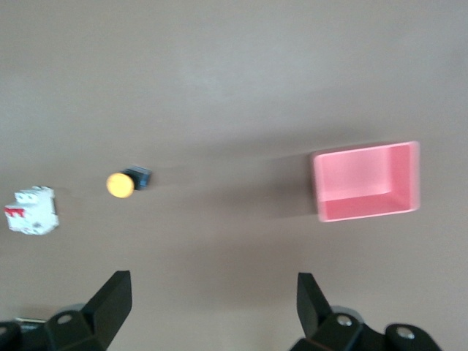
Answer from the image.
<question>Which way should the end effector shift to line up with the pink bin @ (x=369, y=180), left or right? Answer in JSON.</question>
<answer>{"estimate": "right"}</answer>
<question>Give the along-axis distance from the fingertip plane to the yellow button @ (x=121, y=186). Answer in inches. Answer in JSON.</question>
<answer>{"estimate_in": 11.1}</answer>
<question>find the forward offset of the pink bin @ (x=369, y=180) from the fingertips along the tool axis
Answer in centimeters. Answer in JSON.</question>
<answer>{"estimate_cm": 33.2}</answer>
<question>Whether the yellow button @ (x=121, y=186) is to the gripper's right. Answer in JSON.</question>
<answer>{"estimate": false}</answer>
